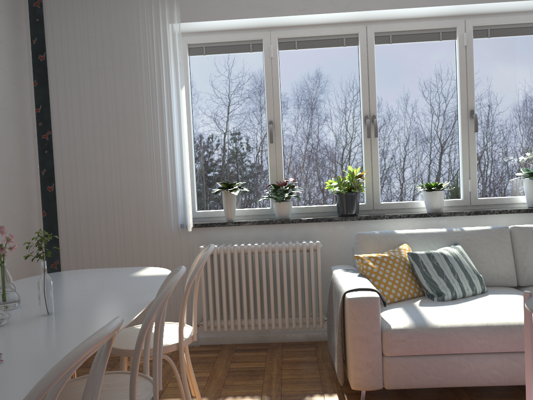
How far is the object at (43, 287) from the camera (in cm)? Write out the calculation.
Opposite edges: (48, 232), (40, 314)
Actual size ≈ 28.4 cm
Size in the image = √((48 − 40)² + (314 − 232)²) = 82 px
Focal length ≈ 460 px
Depth = focal length × actual size ÷ size in the image = 460 × 28.4 ÷ 82 = 159.3 cm
